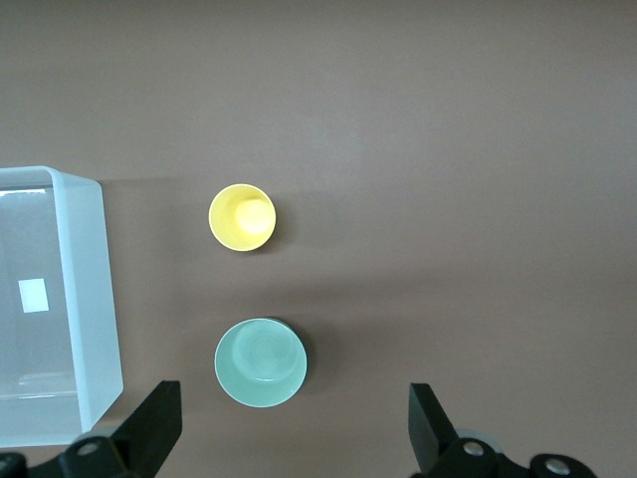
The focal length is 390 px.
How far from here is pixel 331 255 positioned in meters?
0.527

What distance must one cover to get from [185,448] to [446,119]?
0.591 meters

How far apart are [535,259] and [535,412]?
22.1 cm

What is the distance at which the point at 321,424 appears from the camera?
552 millimetres

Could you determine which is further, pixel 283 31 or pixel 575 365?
pixel 575 365

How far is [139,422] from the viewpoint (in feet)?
0.384

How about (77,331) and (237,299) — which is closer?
(77,331)

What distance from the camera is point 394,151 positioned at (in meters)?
0.512

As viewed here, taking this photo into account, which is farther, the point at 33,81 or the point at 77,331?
the point at 33,81

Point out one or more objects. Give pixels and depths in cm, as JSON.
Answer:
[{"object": "bowl", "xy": [262, 363], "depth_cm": 54.4}, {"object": "cup", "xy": [242, 217], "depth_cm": 52.2}]

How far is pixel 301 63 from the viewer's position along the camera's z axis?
502 mm

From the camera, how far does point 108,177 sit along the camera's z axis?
20.46 inches

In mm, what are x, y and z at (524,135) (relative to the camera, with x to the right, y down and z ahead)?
(269, -143, 508)

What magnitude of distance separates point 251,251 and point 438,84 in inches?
13.12

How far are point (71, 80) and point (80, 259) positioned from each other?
9.67 inches

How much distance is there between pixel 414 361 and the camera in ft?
1.773

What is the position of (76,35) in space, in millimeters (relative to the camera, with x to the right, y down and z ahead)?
(-322, -273, 502)

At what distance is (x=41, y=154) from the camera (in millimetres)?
518
